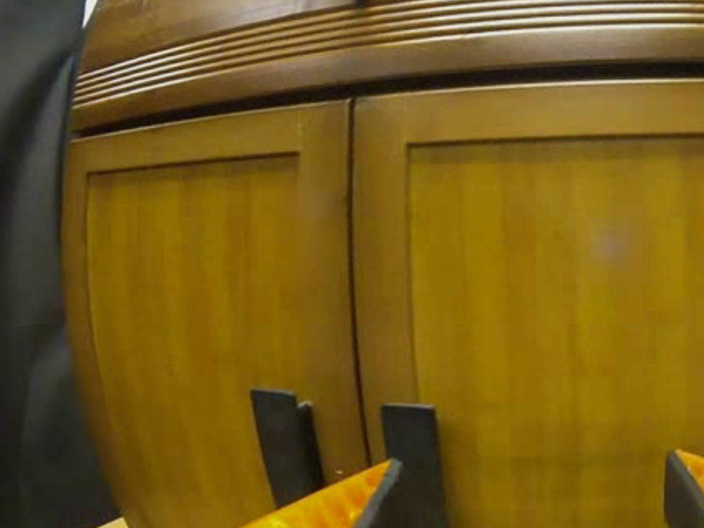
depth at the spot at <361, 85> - 12.5 inches.
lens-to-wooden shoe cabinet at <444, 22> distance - 11.4 inches.
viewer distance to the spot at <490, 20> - 10.9 inches.
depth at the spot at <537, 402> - 11.3 inches.
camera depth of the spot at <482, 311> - 11.7 inches.
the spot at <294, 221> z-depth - 13.3 inches.
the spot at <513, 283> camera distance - 11.3 inches.
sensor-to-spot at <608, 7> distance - 9.8 inches.
